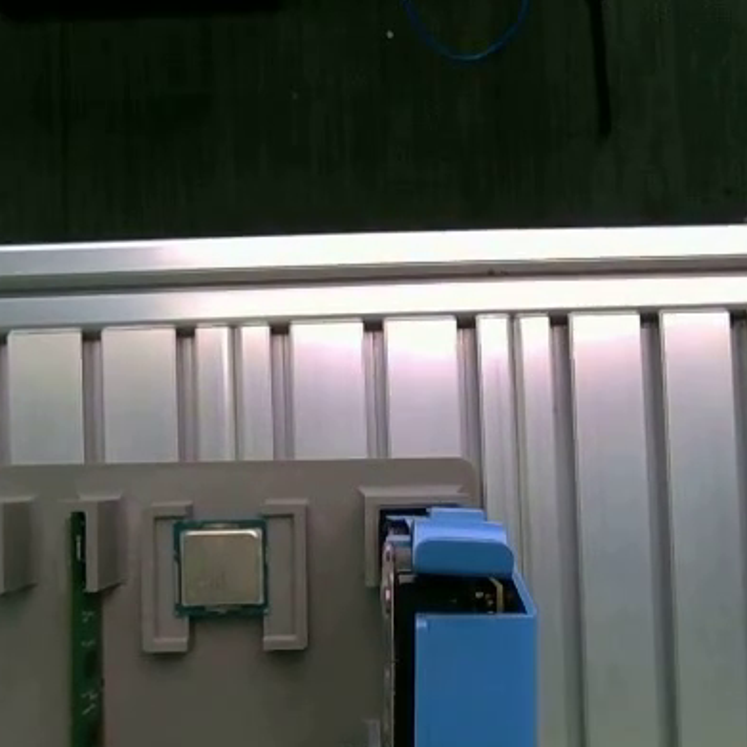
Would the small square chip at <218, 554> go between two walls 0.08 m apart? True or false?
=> true
